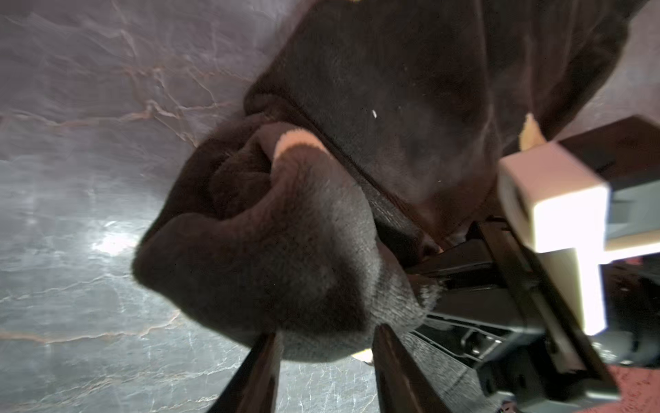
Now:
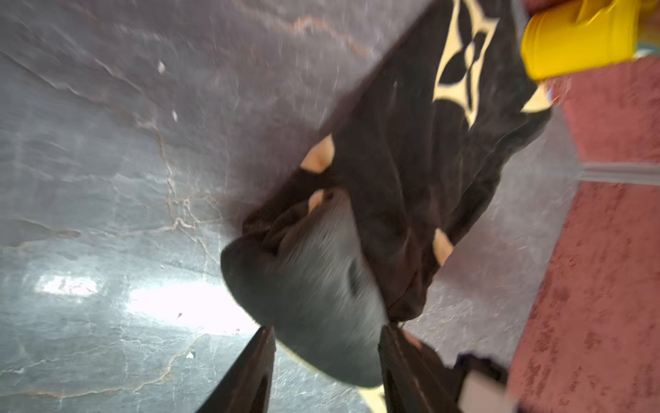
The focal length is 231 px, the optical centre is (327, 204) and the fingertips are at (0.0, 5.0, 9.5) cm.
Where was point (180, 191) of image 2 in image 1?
[145, 54]
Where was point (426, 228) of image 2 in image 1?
[513, 110]
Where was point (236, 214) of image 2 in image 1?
[237, 98]
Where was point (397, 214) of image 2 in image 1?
[472, 82]
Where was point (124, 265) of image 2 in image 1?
[86, 171]
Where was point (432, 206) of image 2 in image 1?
[526, 75]
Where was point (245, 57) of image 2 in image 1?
out of view
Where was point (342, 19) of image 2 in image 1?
out of view
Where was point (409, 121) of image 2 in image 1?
out of view
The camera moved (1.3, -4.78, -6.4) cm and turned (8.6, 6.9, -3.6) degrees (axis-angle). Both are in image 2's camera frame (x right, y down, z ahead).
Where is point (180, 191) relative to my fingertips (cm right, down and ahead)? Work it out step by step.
In image 1: (145, 54)
Lens distortion: small
With the camera's turn undone = (145, 54) rotated by (-8.6, -6.9, 3.6) degrees = (124, 75)
Parallax in y = 75 − 191 = -116 px
Pixels from centre = 75 − 204 = -129 px
Depth = (focal length × move down − pixels from centre × move ahead) ÷ parallax = (231 × (-4.78) − (-129) × (-6.4)) ÷ (-116) = (-1104.18 − 825.6) ÷ (-116) = -1929.78 ÷ (-116) = 16.6 cm
Right of the camera = (x − centre x) × depth ÷ focal length = (180 − 327) × 16.6 ÷ 231 = -10.6 cm
Down from the camera = (y − centre y) × depth ÷ focal length = (191 − 204) × 16.6 ÷ 231 = -0.9 cm
Offset = (right, down, depth) − fingertips = (-10.6, -0.9, 16.6) − (0.0, 5.0, 9.5) = (-10.6, -5.9, 7.1) cm
Between the fingers? no
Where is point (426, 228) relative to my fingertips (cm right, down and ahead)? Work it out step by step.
In image 1: (513, 110)
Lens distortion: small, but non-square pixels can throw off triangulation
Depth ≈ 31.1 cm
Right of the camera ≈ 13.3 cm
Down from the camera ≈ 3.0 cm
Offset = (right, down, depth) − fingertips = (13.3, 3.0, 31.1) − (0.0, 5.0, 9.5) = (13.3, -2.0, 21.6) cm
Between the fingers? no
